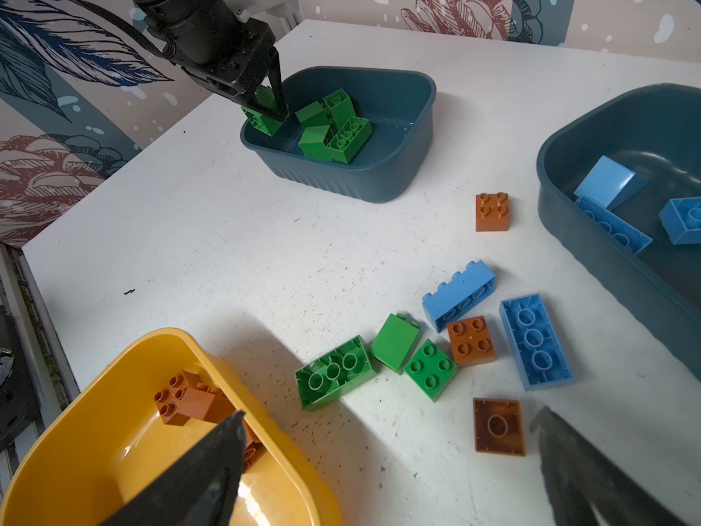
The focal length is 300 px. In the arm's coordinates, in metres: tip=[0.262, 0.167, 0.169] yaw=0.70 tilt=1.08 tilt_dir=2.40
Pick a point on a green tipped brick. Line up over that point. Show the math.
Green tipped brick: pixel (394, 341)
Spot straight below the gripper: (437, 452)
Offset right in the picture ≈ -0.028 m
Offset up in the picture ≈ 0.076 m
Picture right, in the arm's axes = (cos(yaw), sin(yaw)) = (cos(0.70), sin(0.70)) = (0.765, 0.644)
Picture up, in the arm's axes = (-sin(yaw), cos(yaw)) = (-0.644, 0.765)
Move = offset right × picture right + offset up × picture up = -0.028 × (0.765, 0.644) + 0.076 × (-0.644, 0.765) = (-0.070, 0.040) m
Goal = tip + move = (0.262, 0.167) + (-0.070, 0.040) = (0.192, 0.207) m
Length of the move = √((-0.070)² + 0.040²) = 0.081 m
Lined up before the move (within 0.02 m)? 0.081 ≥ 0.02, so no
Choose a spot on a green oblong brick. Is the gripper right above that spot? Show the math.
Green oblong brick: pixel (335, 374)
Spot straight below the gripper: (437, 452)
Offset right in the picture ≈ -0.082 m
Offset up in the picture ≈ 0.055 m
Picture right, in the arm's axes = (cos(yaw), sin(yaw)) = (cos(0.70), sin(0.70)) = (0.765, 0.644)
Picture up, in the arm's axes = (-sin(yaw), cos(yaw)) = (-0.644, 0.765)
Move = offset right × picture right + offset up × picture up = -0.082 × (0.765, 0.644) + 0.055 × (-0.644, 0.765) = (-0.098, -0.011) m
Goal = tip + move = (0.262, 0.167) + (-0.098, -0.011) = (0.164, 0.156) m
Length of the move = √((-0.098)² + (-0.011)²) = 0.099 m
Lined up (within 0.02 m)? 0.099 ≥ 0.02, so no
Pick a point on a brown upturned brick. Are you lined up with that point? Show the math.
Brown upturned brick: pixel (500, 426)
Spot straight below the gripper: (437, 452)
Offset right in the picture ≈ 0.047 m
Offset up in the picture ≈ 0.013 m
Picture right, in the arm's axes = (cos(yaw), sin(yaw)) = (cos(0.70), sin(0.70)) = (0.765, 0.644)
Picture up, in the arm's axes = (-sin(yaw), cos(yaw)) = (-0.644, 0.765)
Move = offset right × picture right + offset up × picture up = 0.047 × (0.765, 0.644) + 0.013 × (-0.644, 0.765) = (0.028, 0.040) m
Goal = tip + move = (0.262, 0.167) + (0.028, 0.040) = (0.290, 0.207) m
Length of the move = √(0.028² + 0.040²) = 0.049 m
Lined up (within 0.02 m)? 0.049 ≥ 0.02, so no
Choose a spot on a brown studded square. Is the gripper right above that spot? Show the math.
Brown studded square: pixel (472, 341)
Spot straight below the gripper: (437, 452)
Offset right in the picture ≈ 0.037 m
Offset up in the picture ≈ 0.069 m
Picture right, in the arm's axes = (cos(yaw), sin(yaw)) = (cos(0.70), sin(0.70)) = (0.765, 0.644)
Picture up, in the arm's axes = (-sin(yaw), cos(yaw)) = (-0.644, 0.765)
Move = offset right × picture right + offset up × picture up = 0.037 × (0.765, 0.644) + 0.069 × (-0.644, 0.765) = (-0.016, 0.077) m
Goal = tip + move = (0.262, 0.167) + (-0.016, 0.077) = (0.246, 0.244) m
Length of the move = √((-0.016)² + 0.077²) = 0.079 m
Lined up (within 0.02 m)? 0.079 ≥ 0.02, so no
